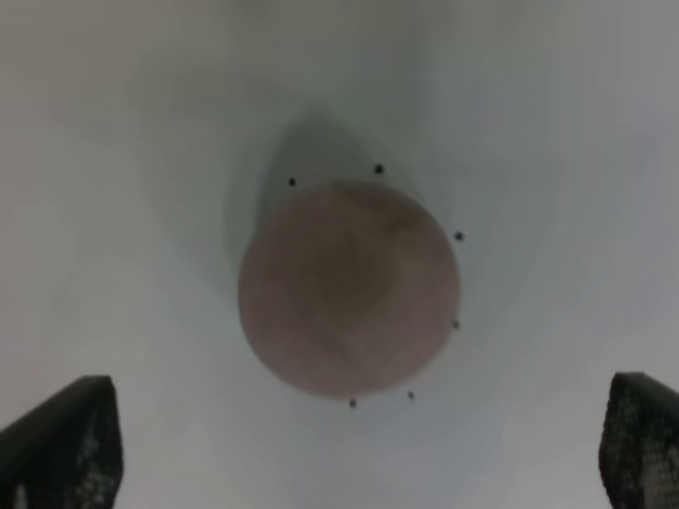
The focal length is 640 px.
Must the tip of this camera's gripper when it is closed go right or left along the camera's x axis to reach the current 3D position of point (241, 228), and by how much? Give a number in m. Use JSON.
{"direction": "left", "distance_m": 0.038}

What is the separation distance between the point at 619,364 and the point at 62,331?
19.4 cm

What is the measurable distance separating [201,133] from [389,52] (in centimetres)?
7.0

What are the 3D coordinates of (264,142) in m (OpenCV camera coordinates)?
(-0.025, -0.040, 0.220)

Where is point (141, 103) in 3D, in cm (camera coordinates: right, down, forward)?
(-6.7, -5.3, 22.0)

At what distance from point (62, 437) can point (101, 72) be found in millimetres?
157

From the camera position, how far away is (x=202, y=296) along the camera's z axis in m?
0.22

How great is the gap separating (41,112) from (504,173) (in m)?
0.16

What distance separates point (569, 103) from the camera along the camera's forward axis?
0.713ft

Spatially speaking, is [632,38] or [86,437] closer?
[86,437]

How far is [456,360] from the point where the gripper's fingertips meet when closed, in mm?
111

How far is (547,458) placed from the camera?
0.23 meters

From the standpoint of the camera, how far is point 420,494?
228 millimetres

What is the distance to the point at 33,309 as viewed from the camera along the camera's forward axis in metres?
0.23

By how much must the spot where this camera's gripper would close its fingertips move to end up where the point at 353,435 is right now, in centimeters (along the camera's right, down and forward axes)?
(0.1, 3.2, 10.7)

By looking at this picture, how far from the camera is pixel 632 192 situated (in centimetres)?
21.9

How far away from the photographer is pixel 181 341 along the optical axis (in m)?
0.23

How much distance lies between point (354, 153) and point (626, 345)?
0.377ft

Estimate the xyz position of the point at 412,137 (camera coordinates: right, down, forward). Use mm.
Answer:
(26, -42, 219)

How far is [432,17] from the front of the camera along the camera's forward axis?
0.22m

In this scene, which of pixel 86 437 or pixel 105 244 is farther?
pixel 105 244

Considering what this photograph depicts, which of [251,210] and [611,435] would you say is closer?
[611,435]

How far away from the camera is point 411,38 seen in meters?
0.22

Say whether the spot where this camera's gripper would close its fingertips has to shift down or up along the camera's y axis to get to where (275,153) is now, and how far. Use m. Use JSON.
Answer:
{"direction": "up", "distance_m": 0.067}

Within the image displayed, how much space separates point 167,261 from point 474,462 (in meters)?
0.13
